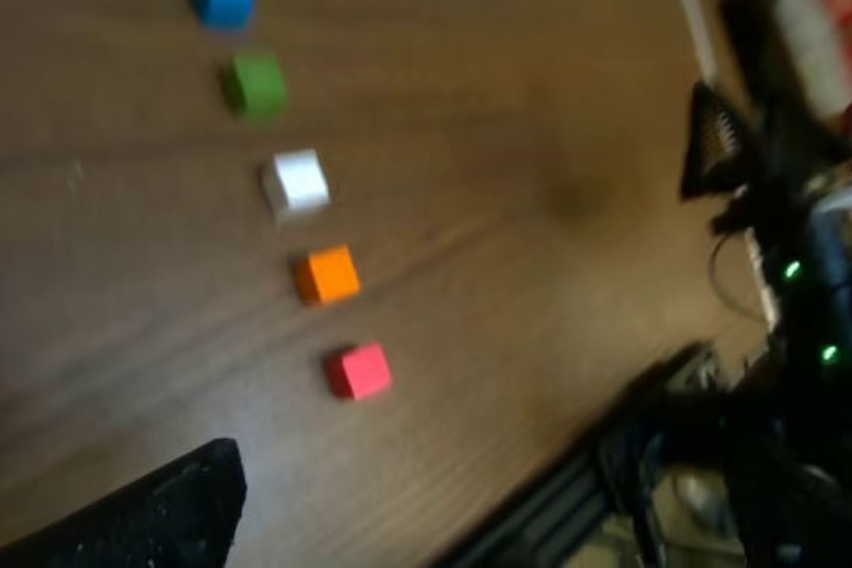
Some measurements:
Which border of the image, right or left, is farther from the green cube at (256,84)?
Right
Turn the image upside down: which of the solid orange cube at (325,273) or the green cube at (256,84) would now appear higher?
The solid orange cube
